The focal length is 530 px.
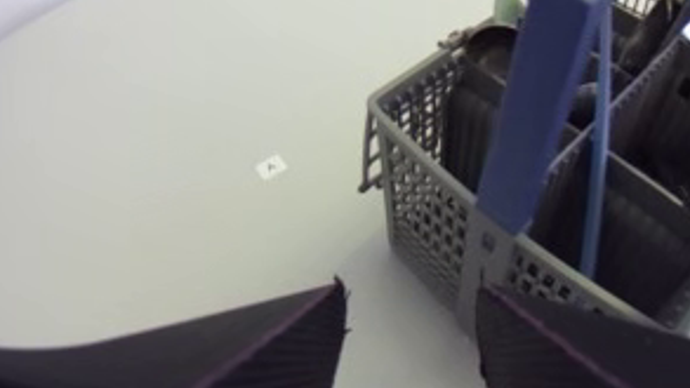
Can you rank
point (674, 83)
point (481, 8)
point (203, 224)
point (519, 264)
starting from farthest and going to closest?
point (481, 8)
point (203, 224)
point (674, 83)
point (519, 264)

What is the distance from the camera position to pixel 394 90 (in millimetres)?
220

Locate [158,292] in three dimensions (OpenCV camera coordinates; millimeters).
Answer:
(-113, 60, 307)

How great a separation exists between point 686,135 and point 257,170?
0.886 ft

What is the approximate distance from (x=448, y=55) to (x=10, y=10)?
53.7cm

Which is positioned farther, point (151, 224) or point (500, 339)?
point (151, 224)

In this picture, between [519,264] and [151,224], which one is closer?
[519,264]

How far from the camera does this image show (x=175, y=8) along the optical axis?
0.483 m

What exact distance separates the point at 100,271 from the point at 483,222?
25.3cm

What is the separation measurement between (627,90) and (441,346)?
159mm

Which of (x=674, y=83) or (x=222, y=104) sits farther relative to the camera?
(x=222, y=104)

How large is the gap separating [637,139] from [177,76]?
347 millimetres

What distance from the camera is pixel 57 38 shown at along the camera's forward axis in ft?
1.590

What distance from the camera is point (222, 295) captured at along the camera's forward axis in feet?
0.994

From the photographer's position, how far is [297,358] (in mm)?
84

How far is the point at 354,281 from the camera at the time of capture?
11.80 inches

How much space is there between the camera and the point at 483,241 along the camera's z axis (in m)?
0.190

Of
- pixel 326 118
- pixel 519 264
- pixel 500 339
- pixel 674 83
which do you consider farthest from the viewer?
pixel 326 118

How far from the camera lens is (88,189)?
0.360 m

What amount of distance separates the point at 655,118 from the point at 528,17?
193 mm

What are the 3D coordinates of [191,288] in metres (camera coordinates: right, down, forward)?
(-0.092, 0.057, 0.307)

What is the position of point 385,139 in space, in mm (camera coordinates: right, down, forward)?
(17, -23, 223)

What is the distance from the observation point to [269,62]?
41.8cm
